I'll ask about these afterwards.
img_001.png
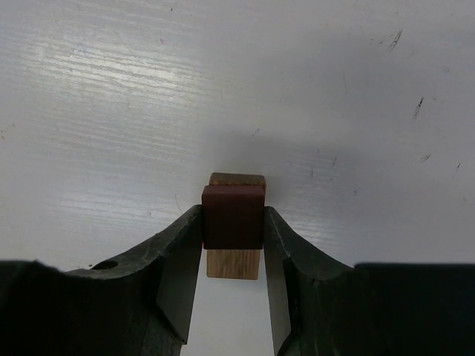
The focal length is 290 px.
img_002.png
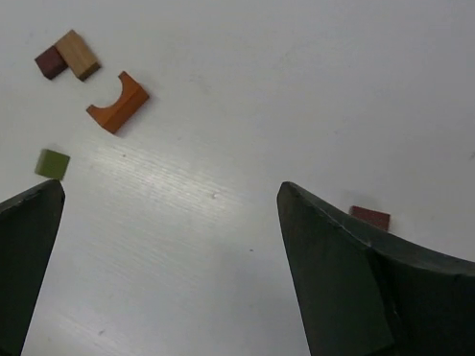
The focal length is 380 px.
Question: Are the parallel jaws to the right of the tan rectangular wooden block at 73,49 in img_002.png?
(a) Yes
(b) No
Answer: (a)

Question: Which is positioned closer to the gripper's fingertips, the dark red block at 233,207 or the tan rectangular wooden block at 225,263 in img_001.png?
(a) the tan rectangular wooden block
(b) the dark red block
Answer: (b)

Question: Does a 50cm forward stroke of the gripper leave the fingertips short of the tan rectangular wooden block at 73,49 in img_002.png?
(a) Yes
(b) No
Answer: (b)

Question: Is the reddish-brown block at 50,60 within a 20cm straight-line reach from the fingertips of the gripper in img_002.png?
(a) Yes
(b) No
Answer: (b)

